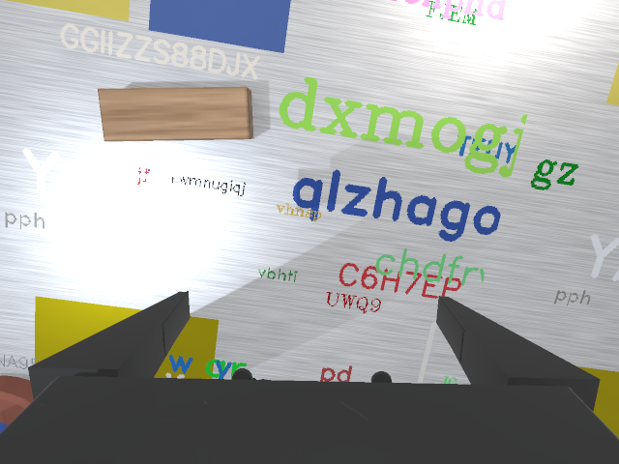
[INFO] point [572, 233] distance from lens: 28.4 cm.
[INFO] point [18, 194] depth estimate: 26.8 cm.
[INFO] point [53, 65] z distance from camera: 25.0 cm.
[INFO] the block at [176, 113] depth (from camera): 23.2 cm.
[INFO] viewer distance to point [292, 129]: 26.2 cm.
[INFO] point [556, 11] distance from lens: 25.0 cm.
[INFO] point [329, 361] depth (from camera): 30.1 cm.
